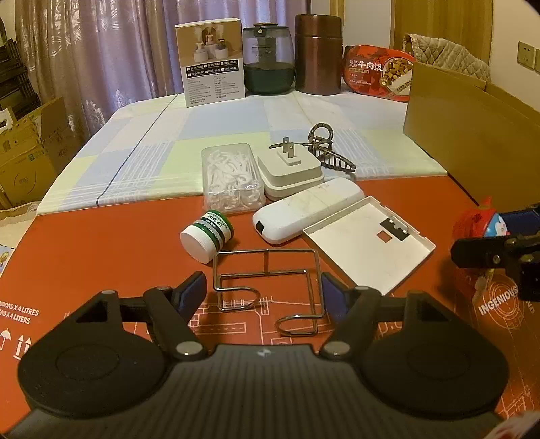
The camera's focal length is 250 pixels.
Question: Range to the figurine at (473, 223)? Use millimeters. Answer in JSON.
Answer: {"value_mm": 118}

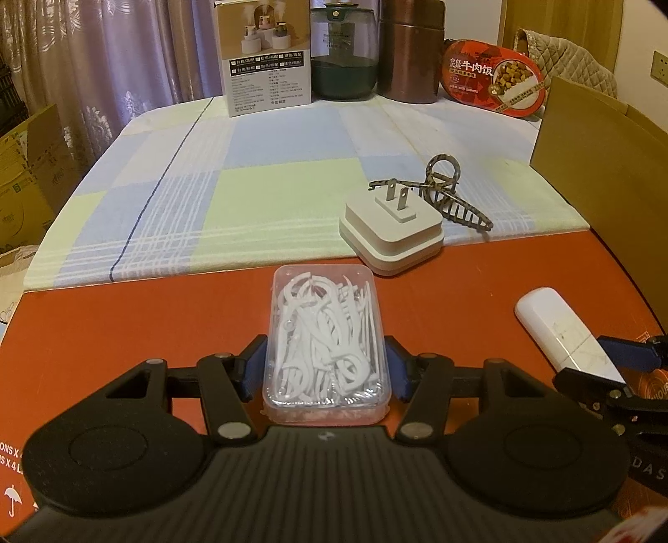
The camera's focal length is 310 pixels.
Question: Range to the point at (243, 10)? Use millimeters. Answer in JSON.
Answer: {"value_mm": 301}

